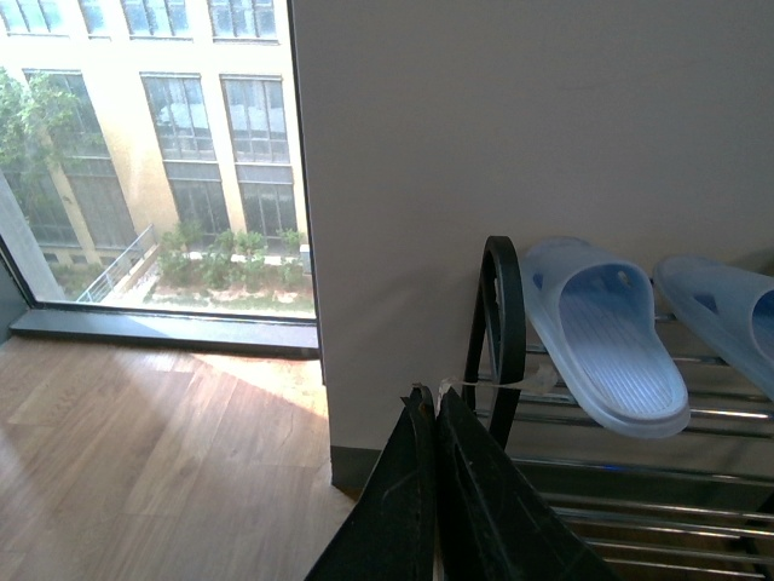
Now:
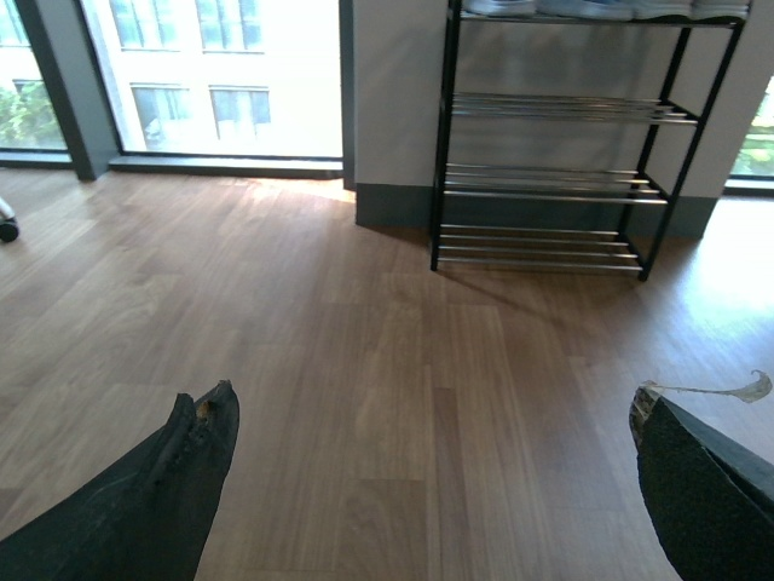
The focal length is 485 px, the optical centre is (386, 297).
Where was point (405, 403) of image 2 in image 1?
hidden
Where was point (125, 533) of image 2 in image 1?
on the gripper
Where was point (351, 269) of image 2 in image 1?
hidden
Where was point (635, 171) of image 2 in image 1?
hidden
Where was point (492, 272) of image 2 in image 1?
hidden
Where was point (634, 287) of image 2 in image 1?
hidden
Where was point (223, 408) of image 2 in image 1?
on the gripper
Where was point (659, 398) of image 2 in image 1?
on the gripper
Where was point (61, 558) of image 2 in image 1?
on the gripper
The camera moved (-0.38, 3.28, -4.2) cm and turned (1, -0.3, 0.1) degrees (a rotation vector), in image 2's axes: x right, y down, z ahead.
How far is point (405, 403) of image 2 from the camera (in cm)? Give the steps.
In image 1: hidden, so can't triangulate
Depth ≈ 76.6 cm
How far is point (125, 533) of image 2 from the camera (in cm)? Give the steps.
In image 1: it moves with the camera, so can't triangulate
Depth ≈ 6.3 cm
